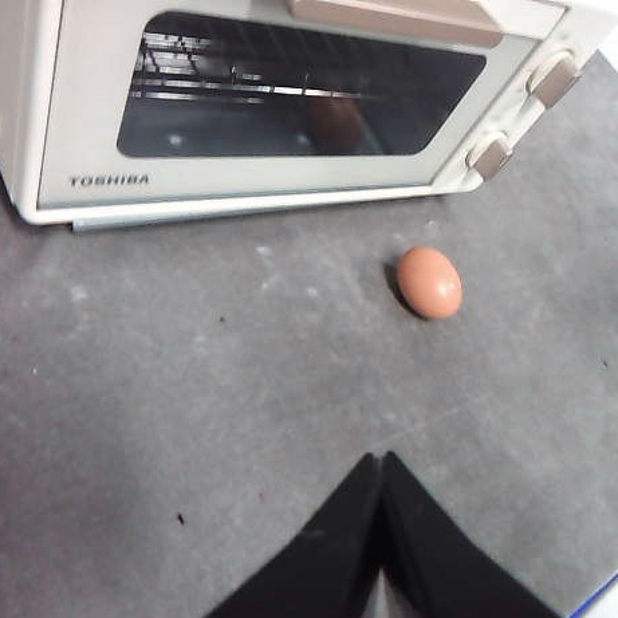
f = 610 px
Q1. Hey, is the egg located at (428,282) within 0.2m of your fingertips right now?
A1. no

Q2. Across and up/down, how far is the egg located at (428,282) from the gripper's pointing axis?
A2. right by 0.034m and down by 0.059m

